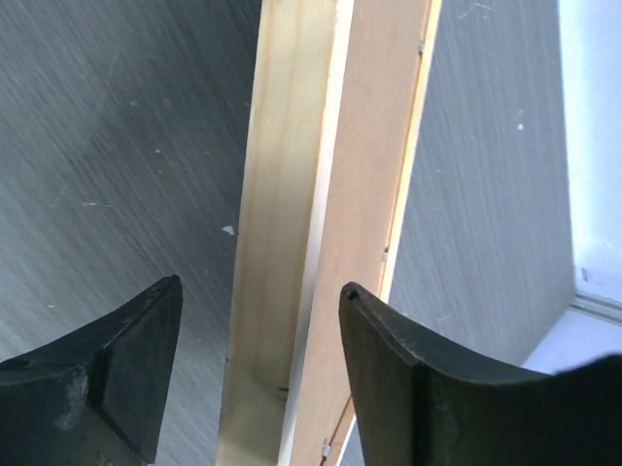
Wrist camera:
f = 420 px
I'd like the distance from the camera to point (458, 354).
Roughly 8.4 cm from the viewpoint.
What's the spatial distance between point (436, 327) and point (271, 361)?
Approximately 46.1 cm.
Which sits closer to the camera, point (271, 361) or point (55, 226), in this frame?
Point (271, 361) sits closer.
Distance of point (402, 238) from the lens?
About 46.3 cm.
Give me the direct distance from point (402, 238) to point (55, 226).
I get 33.5 cm.
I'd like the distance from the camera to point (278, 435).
Looks like 12.1 cm.
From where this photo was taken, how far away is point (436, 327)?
Looks like 54.2 cm.
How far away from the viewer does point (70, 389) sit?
6.0 cm, roughly.
